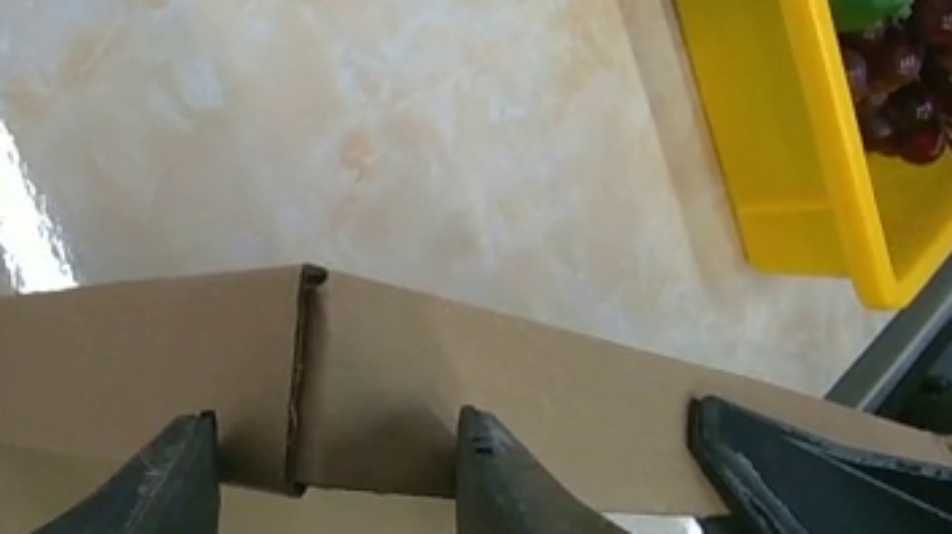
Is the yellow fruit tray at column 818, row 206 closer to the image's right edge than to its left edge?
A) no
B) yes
B
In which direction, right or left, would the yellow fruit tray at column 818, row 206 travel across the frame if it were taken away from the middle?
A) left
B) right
B
